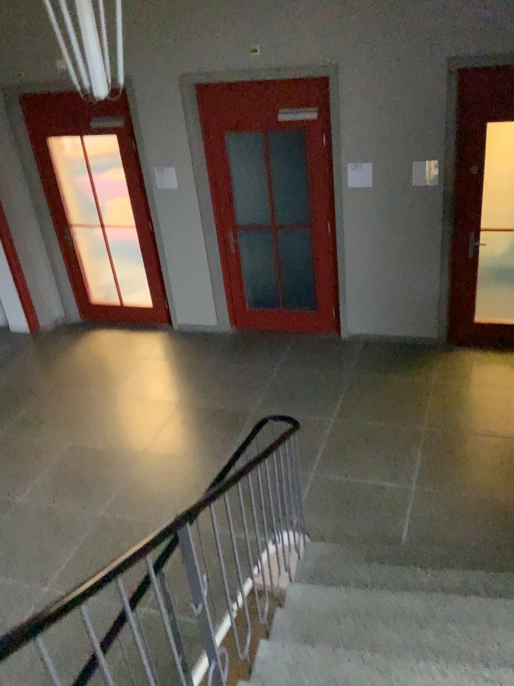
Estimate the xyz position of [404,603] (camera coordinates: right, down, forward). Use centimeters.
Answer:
(72, 128, 328)

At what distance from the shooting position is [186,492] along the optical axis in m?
4.71

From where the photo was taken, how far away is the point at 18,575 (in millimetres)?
4340

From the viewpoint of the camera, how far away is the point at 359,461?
16.2 ft

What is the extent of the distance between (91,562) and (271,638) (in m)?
1.79

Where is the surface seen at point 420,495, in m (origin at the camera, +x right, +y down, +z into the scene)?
(1.11, 1.04, 4.54)

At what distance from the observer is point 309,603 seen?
329cm

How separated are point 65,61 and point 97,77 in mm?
184

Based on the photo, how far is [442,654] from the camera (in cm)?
276

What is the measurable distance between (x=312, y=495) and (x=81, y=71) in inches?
119

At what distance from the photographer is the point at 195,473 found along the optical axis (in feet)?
16.0

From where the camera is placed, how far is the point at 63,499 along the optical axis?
4.93m

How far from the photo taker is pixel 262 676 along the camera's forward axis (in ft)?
8.60

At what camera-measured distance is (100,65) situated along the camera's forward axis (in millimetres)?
3614

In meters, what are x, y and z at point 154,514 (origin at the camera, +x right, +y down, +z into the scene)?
(-0.70, 1.17, 4.60)
